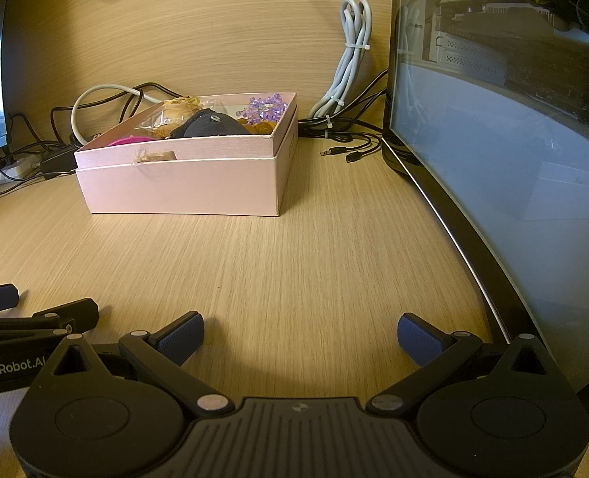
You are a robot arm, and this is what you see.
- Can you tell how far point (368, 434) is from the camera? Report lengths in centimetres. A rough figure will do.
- ~4 centimetres
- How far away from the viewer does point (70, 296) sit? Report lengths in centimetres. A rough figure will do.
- ~17 centimetres
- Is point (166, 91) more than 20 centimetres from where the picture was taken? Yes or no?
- yes
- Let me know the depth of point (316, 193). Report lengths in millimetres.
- ~272 millimetres
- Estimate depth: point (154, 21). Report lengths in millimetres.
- ~305 millimetres
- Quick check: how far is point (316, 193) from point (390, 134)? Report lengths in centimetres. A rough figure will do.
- ~13 centimetres
